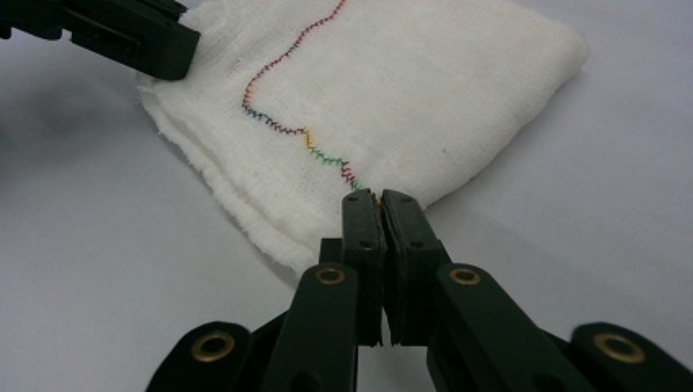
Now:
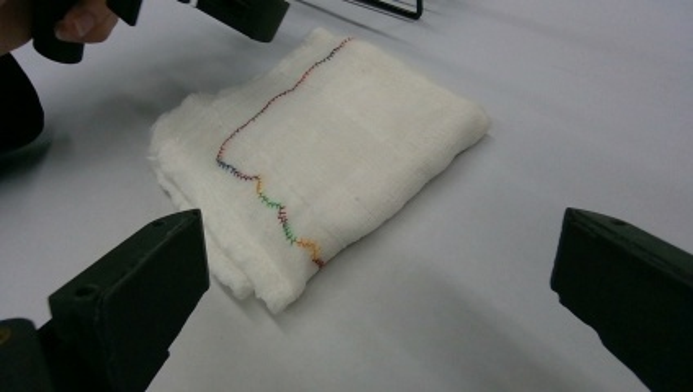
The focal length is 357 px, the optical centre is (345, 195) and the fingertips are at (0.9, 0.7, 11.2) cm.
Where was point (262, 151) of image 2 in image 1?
[305, 96]
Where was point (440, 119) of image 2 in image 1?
[535, 50]
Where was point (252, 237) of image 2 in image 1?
[311, 203]
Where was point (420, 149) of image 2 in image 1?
[515, 90]
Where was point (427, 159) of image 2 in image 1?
[523, 102]
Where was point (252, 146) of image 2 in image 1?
[291, 90]
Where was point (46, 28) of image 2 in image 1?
out of view
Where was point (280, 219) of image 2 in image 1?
[345, 177]
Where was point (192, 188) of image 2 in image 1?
[215, 140]
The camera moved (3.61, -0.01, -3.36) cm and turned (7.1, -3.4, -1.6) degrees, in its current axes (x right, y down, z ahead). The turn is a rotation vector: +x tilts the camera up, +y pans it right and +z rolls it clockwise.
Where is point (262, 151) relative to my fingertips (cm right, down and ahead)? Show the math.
Match in image 1: (305, 96)
Lens distortion: small
With the camera's turn undone = (305, 96) rotated by (-7.1, 3.4, 1.6) degrees = (329, 142)
Disparity in x = 329 − 262 = 67 px
Pixels from centre = 329 − 345 = -16 px
Depth = (focal length × move right − pixels from centre × move ahead) ÷ disparity = (357 × 3.61 − (-16) × (-3.36)) ÷ 67 = (1288.77 − 53.76) ÷ 67 = 1235.01 ÷ 67 = 18.4 cm
Right of the camera = (x − centre x) × depth ÷ focal length = (262 − 345) × 18.4 ÷ 357 = -4.3 cm
Down from the camera = (y − centre y) × depth ÷ focal length = (151 − 195) × 18.4 ÷ 357 = -2.3 cm
From the fingertips = (right, down, depth) − fingertips = (-4.3, -2.3, 18.4) − (0.9, 0.7, 11.2) = (-5.2, -3.0, 7.2) cm
Would closing now pinch that exact spot? no
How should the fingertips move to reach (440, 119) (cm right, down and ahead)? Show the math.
Match in image 1: (535, 50)
Lens distortion: small
With the camera's turn undone = (535, 50) rotated by (-7.1, 3.4, 1.6) degrees = (558, 101)
Disparity in x = 558 − 440 = 118 px
Pixels from centre = 558 − 345 = 213 px
Depth = (focal length × move right − pixels from centre × move ahead) ÷ disparity = (357 × 3.61 − 213 × (-3.36)) ÷ 118 = (1288.77 − (-715.68)) ÷ 118 = 2004.45 ÷ 118 = 17.0 cm
Right of the camera = (x − centre x) × depth ÷ focal length = (440 − 345) × 17.0 ÷ 357 = 4.5 cm
Down from the camera = (y − centre y) × depth ÷ focal length = (119 − 195) × 17.0 ÷ 357 = -3.6 cm
From the fingertips = (right, down, depth) − fingertips = (4.5, -3.6, 17.0) − (0.9, 0.7, 11.2) = (3.6, -4.3, 5.8) cm
Would closing now pinch that exact spot? no
